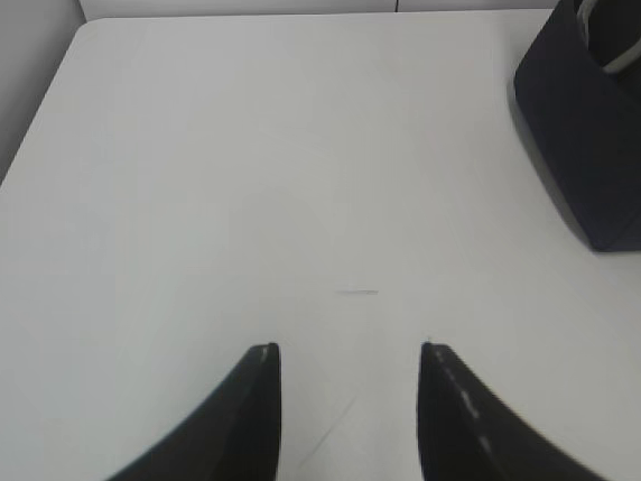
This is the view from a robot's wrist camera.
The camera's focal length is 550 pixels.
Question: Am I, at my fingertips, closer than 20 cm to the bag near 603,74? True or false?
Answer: False

